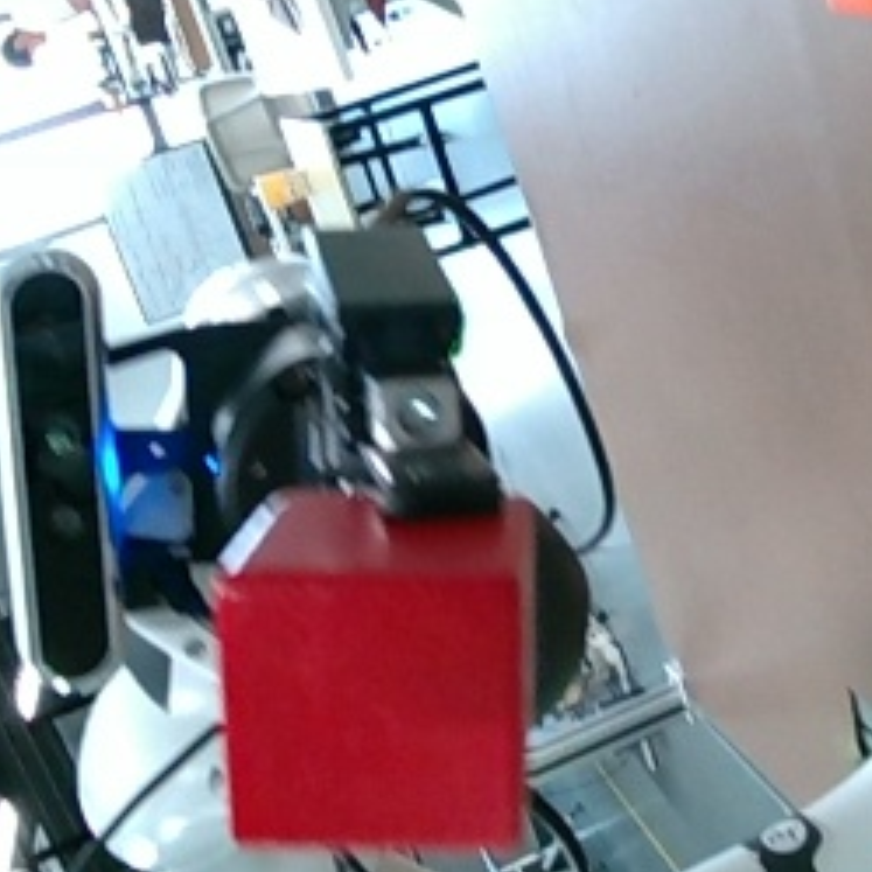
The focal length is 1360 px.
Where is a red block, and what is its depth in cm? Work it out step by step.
Location: (369, 635)
Edges: (366, 847), (376, 507)
Span in the image = √((376 − 366)² + (847 − 507)²) = 340 px
Real span ≈ 5.4 cm
Distance = focal length × real span / span in the image = 1360 × 5.4 / 340 = 21.6 cm
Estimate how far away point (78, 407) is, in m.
0.35
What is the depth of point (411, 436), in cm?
23.9
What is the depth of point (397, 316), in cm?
25.8
